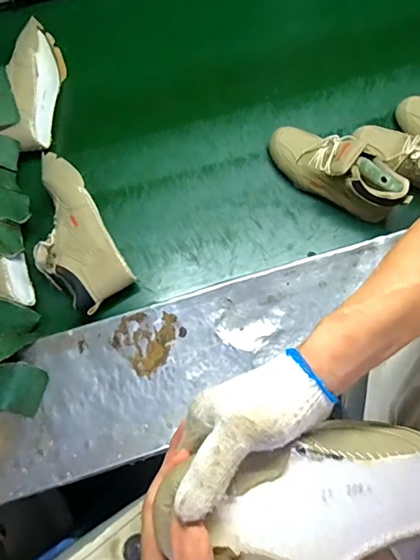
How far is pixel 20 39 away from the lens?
2.910ft

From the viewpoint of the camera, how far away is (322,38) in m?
1.115

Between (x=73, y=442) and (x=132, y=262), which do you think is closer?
(x=73, y=442)

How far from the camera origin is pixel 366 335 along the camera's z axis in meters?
0.363

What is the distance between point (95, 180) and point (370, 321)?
2.298 ft

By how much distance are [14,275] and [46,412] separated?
24.1 centimetres

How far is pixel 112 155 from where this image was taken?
93.6 centimetres

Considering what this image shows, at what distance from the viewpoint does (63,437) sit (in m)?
0.773

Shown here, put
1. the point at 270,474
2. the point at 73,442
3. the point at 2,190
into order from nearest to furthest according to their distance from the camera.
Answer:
1. the point at 270,474
2. the point at 73,442
3. the point at 2,190

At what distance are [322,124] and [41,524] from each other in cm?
118.3

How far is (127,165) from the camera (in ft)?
3.035

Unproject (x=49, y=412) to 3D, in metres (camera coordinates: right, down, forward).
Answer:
(-0.259, 0.212, 0.784)

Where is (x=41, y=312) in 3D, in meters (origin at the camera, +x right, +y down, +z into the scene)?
(-0.307, 0.056, 0.868)

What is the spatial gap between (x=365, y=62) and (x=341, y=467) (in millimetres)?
1093

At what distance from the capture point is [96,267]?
31.28 inches

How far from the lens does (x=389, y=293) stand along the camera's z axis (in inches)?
14.35

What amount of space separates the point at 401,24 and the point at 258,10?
13.90 inches

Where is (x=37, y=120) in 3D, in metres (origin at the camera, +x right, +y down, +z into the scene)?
(-0.341, -0.318, 0.895)

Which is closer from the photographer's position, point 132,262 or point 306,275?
point 306,275

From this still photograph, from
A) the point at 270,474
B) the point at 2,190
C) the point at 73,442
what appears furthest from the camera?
the point at 2,190

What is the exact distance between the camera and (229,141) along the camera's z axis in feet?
3.086

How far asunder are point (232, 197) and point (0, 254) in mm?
444

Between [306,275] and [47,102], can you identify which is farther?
[47,102]
